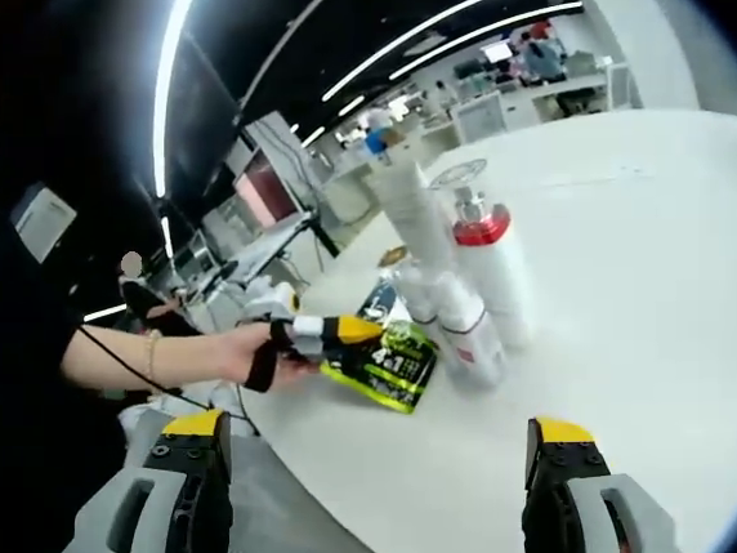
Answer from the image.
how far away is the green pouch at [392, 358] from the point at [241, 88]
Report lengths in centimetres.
426.6
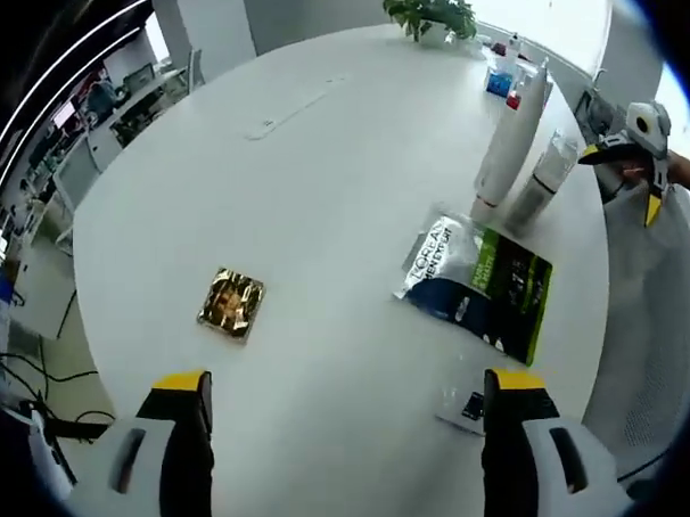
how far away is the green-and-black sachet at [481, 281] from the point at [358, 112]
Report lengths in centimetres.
32.1
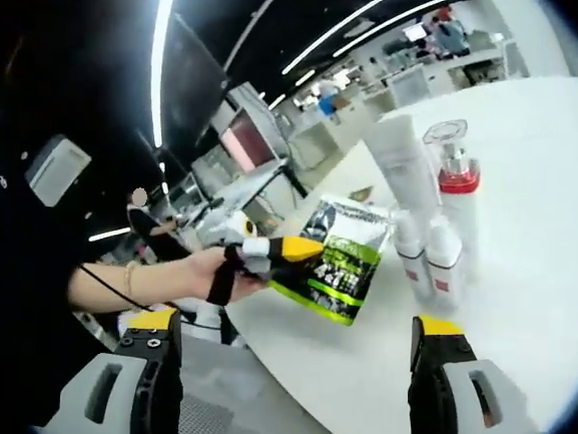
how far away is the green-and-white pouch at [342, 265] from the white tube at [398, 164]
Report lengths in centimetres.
12.6
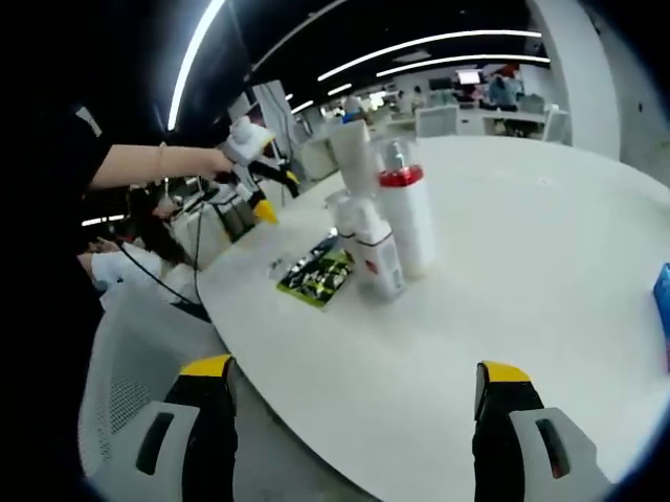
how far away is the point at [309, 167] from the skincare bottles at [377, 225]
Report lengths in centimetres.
384.7
